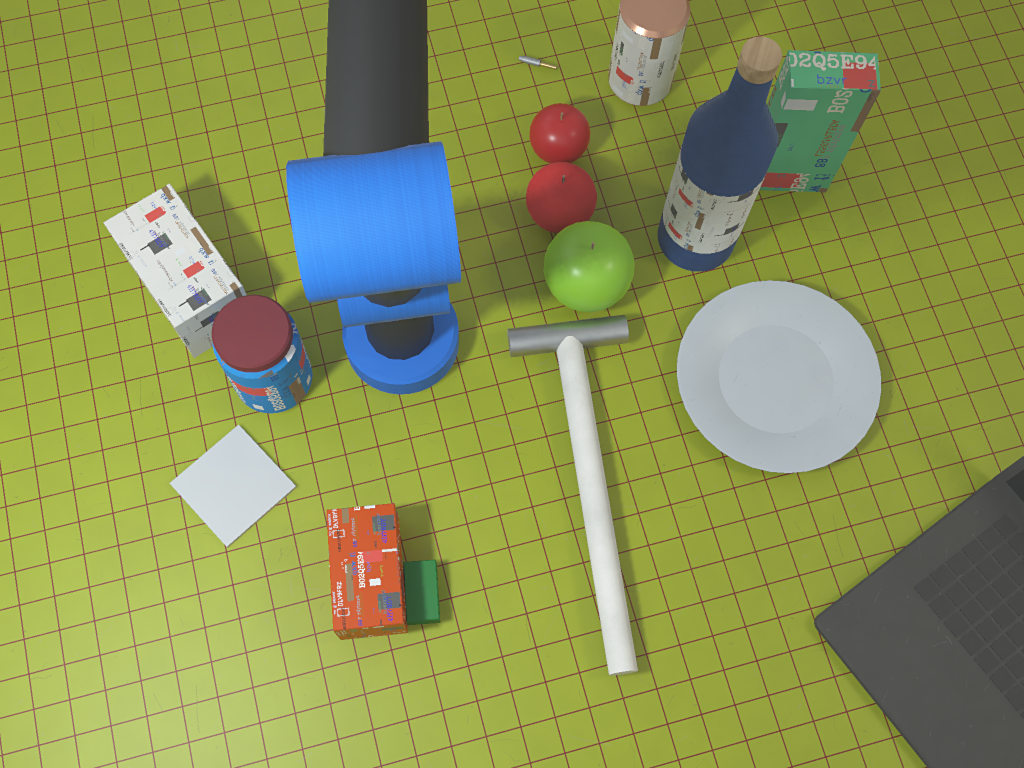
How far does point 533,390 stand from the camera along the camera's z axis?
113.3cm

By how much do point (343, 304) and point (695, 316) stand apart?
354mm

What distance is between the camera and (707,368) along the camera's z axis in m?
1.135

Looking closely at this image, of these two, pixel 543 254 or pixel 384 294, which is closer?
pixel 384 294

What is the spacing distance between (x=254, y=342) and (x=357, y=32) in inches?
14.26

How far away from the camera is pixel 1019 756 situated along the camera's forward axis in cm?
102.0

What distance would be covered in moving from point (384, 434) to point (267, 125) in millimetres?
347

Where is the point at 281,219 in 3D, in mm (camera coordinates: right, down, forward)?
(-224, -160, 1188)

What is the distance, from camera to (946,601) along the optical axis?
1.062 metres

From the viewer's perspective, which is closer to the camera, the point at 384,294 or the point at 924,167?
the point at 384,294

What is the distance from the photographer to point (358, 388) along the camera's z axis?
44.52 inches

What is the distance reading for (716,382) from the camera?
113.4 cm

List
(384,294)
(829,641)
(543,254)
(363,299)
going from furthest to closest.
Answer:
(543,254) > (829,641) > (363,299) > (384,294)

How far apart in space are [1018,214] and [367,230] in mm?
799

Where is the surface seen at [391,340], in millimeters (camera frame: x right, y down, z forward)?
(-105, -38, 1060)

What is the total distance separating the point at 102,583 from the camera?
1.066 metres

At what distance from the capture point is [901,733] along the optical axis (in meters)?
1.031
